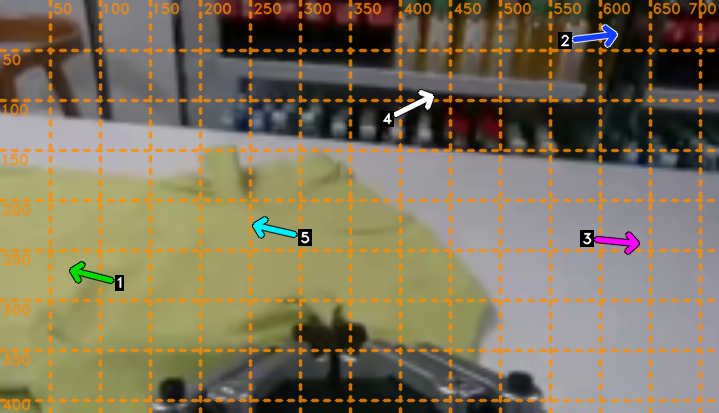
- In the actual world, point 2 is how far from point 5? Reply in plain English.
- I'd say 992 millimetres.
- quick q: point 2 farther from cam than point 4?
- no
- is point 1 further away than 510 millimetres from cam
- no
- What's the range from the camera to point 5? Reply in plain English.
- 397 millimetres from the camera.
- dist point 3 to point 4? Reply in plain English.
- The distance is about 1100 millimetres.
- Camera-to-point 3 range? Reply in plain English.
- It's about 413 millimetres away.
